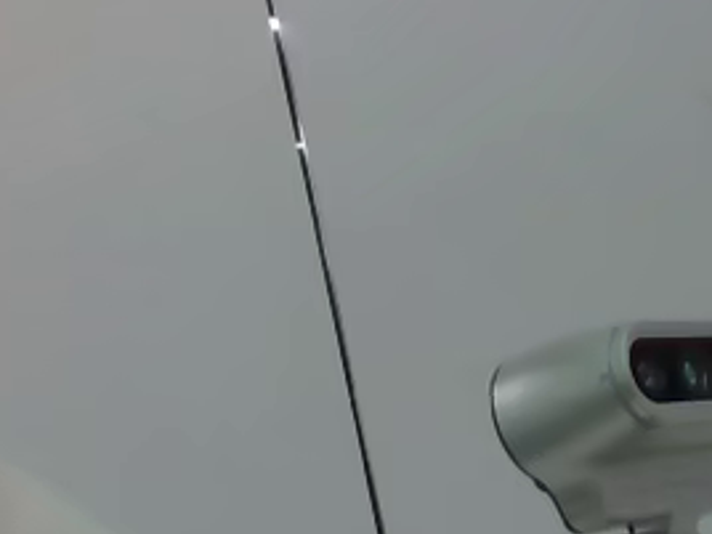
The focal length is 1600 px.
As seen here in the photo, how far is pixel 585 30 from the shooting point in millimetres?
877

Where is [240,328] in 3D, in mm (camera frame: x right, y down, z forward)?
(-59, 32, 837)

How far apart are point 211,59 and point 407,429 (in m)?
0.218

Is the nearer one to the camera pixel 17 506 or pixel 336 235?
pixel 17 506

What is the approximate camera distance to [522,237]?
85.6cm

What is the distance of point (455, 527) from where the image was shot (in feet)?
2.714

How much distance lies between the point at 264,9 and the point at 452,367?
214 millimetres

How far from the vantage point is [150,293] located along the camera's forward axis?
0.837m

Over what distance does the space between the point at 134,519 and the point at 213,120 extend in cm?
20.9

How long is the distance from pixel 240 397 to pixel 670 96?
28.4 cm

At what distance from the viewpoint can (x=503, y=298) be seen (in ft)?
2.787

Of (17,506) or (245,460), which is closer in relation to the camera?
(17,506)

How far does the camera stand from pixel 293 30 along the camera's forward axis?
87.0 centimetres

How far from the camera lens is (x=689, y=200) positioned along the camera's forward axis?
34.02 inches

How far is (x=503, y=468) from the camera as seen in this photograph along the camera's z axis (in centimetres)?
83.4

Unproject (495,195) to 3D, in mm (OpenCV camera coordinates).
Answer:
(74, -39, 859)

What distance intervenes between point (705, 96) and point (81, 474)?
386 millimetres

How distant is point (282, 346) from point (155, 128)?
13.0 cm

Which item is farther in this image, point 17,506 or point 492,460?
point 492,460

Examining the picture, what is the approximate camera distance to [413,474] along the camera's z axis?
83.1cm

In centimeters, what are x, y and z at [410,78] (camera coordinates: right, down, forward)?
(2.9, -10.1, 86.8)
